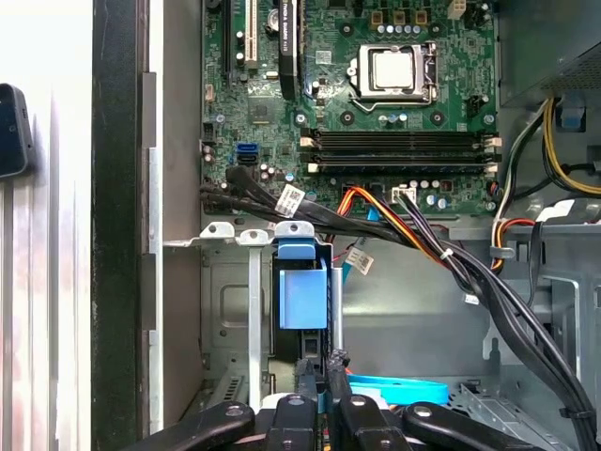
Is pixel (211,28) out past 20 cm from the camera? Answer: Yes.
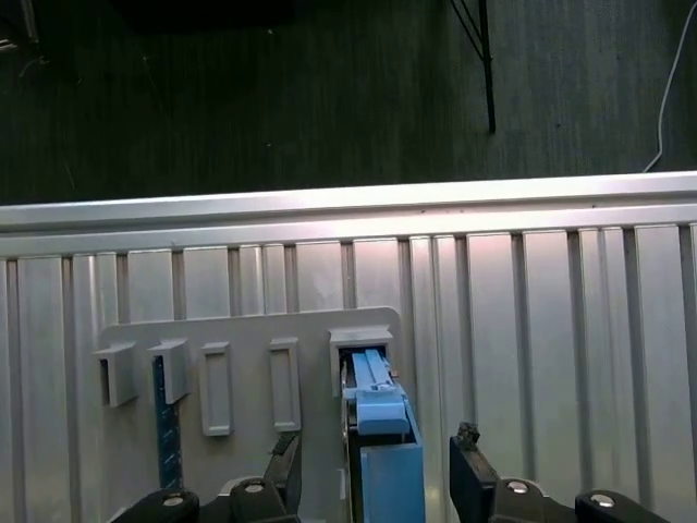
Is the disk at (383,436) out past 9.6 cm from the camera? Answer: Yes.
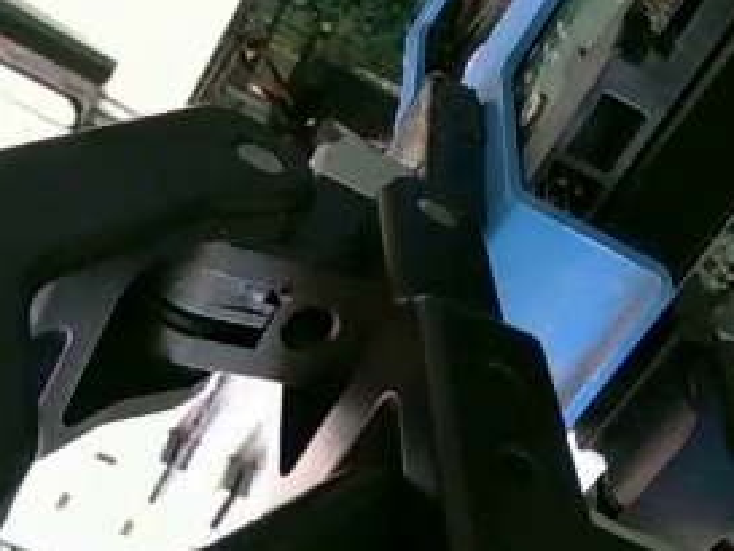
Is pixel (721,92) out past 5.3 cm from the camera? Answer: Yes.
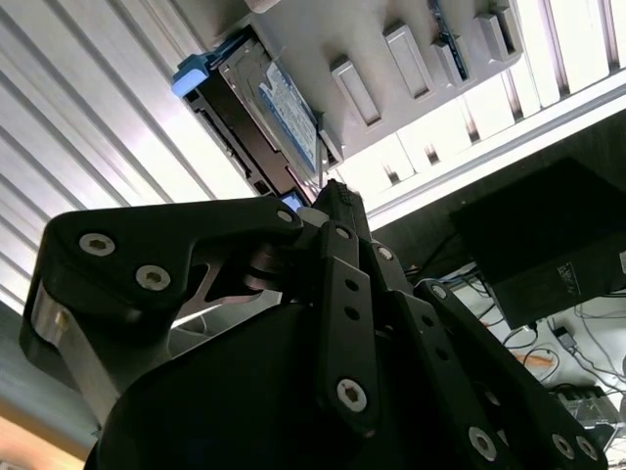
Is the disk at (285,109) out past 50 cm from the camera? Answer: No.
